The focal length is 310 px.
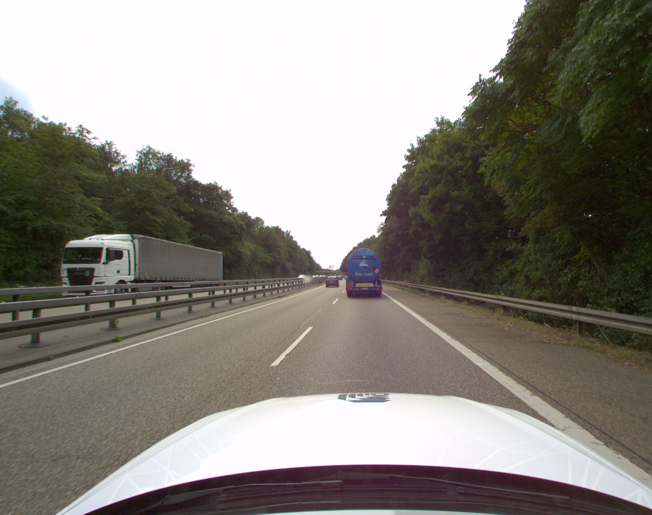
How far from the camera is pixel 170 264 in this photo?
25852 millimetres

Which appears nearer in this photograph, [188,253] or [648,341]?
[648,341]

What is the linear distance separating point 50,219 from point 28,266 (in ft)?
12.2

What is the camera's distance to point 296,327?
947 centimetres

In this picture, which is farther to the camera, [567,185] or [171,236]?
[171,236]

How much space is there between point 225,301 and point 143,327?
7.90 m

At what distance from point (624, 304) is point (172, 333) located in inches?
503

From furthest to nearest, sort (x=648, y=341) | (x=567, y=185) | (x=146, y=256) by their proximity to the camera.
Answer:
(x=146, y=256), (x=567, y=185), (x=648, y=341)

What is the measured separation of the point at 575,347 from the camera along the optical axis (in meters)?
5.85

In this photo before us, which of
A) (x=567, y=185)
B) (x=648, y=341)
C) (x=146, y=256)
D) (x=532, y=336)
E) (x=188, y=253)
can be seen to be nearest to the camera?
(x=648, y=341)

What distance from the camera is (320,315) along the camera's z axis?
484 inches

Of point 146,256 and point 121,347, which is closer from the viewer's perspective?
point 121,347

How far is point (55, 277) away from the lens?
27470 mm

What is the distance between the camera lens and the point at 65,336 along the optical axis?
827 centimetres

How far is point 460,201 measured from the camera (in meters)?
19.0

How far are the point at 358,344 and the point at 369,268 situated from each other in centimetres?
1382

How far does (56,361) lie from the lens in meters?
6.42

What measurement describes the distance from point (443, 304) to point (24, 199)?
94.3 feet

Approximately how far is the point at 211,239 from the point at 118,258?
30760 mm

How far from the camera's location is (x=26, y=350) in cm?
692

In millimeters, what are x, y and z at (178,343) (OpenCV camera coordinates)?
(-3364, 1999, 7659)

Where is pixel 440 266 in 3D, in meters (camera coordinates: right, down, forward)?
(11.20, 0.90, 29.48)

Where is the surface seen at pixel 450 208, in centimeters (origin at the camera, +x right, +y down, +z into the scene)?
(801, -306, 1951)
